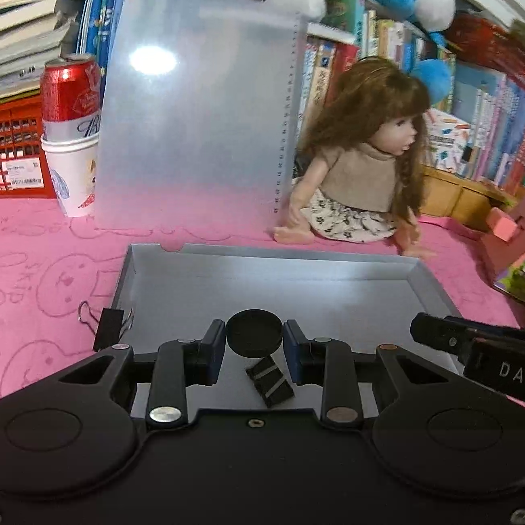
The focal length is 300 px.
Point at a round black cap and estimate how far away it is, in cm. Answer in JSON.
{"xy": [255, 333], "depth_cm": 16.5}
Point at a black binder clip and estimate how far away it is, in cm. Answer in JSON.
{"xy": [108, 329], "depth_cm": 16.9}
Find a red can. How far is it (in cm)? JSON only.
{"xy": [70, 99], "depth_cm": 21.8}
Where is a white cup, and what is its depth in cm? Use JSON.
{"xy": [70, 174], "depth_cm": 27.0}
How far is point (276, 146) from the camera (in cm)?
32.9
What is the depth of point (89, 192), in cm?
29.9
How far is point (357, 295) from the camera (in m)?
0.280
